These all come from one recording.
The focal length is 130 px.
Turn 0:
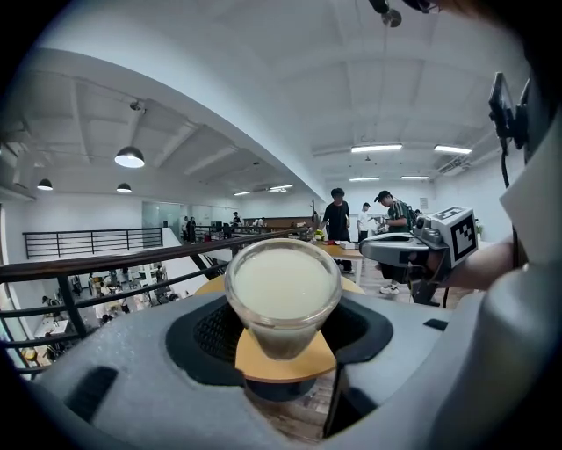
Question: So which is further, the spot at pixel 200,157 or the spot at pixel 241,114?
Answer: the spot at pixel 200,157

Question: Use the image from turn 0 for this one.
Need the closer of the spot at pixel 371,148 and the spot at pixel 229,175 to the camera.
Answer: the spot at pixel 371,148

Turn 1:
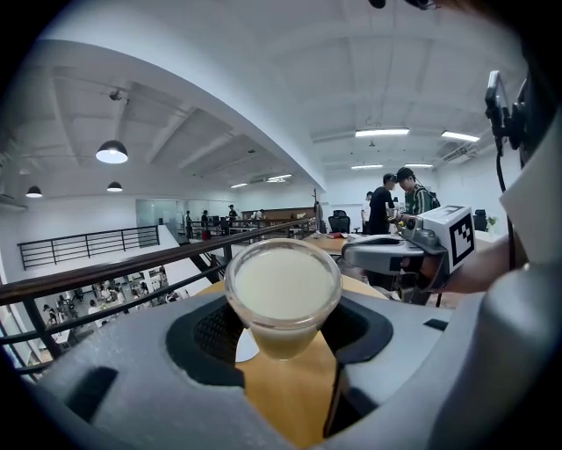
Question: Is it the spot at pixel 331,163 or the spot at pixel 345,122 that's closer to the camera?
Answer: the spot at pixel 345,122

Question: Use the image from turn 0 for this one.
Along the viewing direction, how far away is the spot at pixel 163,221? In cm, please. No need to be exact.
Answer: about 485 cm

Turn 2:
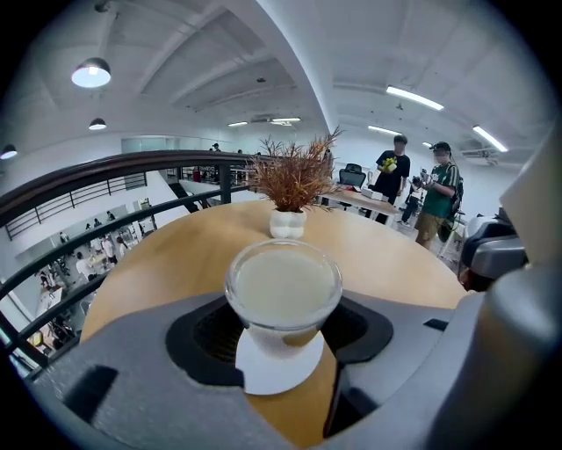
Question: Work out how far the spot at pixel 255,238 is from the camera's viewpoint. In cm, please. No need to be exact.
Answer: about 34 cm

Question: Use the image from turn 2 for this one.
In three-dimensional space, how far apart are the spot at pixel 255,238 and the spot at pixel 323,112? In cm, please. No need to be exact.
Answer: about 315 cm

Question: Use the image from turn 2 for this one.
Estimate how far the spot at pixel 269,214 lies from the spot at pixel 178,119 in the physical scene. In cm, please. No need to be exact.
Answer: about 706 cm

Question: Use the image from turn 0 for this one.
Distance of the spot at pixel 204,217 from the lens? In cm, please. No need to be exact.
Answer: about 658 cm

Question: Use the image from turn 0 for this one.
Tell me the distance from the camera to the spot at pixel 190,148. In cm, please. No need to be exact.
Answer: about 361 cm

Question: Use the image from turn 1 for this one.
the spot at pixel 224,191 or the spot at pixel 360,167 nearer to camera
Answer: the spot at pixel 360,167

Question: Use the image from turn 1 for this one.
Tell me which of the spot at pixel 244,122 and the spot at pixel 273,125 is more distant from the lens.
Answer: the spot at pixel 273,125

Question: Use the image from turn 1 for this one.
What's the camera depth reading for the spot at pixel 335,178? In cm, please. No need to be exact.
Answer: about 603 cm

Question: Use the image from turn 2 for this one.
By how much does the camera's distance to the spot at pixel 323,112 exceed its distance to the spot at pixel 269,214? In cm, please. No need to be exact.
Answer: about 167 cm

